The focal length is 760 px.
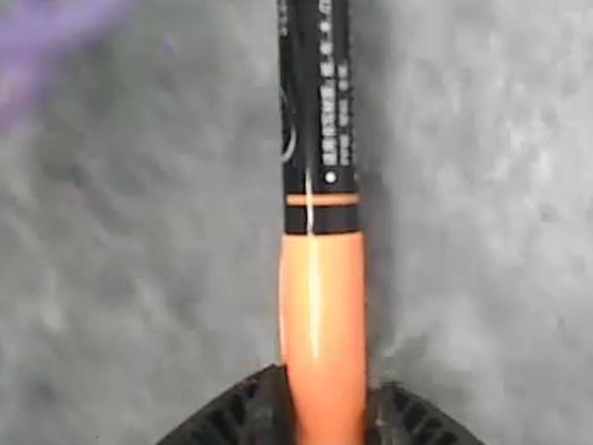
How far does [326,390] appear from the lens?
110 millimetres

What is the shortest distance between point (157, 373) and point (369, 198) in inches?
1.76

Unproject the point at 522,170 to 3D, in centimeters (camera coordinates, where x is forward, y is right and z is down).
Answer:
(11.5, 3.5, -0.8)

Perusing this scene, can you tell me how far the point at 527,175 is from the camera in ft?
0.377

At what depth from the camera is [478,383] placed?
118 millimetres

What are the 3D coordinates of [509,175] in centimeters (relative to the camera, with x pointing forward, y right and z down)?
(11.5, 3.3, -0.7)

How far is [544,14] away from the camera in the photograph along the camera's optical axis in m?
0.114

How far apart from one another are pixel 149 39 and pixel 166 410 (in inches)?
2.32

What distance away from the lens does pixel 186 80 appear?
0.123 metres

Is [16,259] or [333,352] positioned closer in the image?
[333,352]

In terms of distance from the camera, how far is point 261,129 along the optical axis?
0.399 ft

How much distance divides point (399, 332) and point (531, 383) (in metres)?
0.023

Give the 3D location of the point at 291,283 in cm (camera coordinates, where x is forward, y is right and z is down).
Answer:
(10.8, -0.1, 0.9)

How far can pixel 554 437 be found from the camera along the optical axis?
116 mm

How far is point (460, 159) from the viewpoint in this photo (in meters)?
0.117

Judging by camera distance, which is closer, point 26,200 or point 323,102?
point 323,102

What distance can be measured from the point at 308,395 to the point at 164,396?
1.12 inches

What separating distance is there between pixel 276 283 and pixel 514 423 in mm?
44

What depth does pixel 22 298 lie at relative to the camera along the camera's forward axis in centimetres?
12.9

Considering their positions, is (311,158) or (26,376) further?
(26,376)
